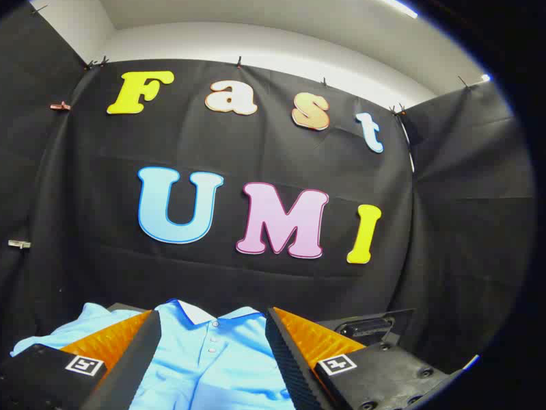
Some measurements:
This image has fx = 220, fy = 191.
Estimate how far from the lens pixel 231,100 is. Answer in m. 0.933 metres
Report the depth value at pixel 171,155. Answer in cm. 80.4 centimetres
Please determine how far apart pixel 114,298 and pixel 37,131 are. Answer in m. 0.907 metres
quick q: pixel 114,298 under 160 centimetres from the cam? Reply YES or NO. YES
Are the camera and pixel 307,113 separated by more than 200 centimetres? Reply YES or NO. NO
